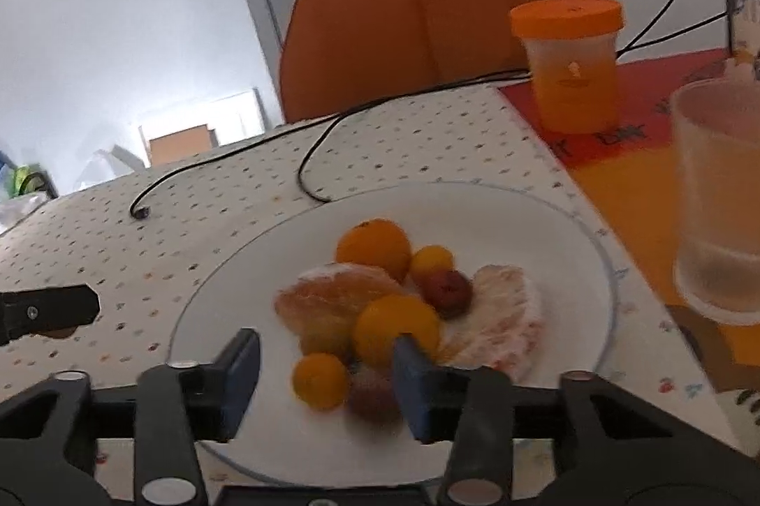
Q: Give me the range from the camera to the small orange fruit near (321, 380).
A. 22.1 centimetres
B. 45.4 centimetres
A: A. 22.1 centimetres
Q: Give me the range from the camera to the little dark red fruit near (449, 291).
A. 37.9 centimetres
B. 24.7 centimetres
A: B. 24.7 centimetres
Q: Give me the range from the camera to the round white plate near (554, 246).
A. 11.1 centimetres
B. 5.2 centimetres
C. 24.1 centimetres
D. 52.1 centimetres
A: C. 24.1 centimetres
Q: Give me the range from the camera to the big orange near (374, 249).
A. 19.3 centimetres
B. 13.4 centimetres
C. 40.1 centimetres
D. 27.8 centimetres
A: D. 27.8 centimetres
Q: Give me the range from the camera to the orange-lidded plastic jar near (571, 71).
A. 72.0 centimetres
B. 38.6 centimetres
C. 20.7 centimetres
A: B. 38.6 centimetres
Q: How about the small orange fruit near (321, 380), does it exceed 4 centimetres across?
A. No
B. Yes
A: A. No
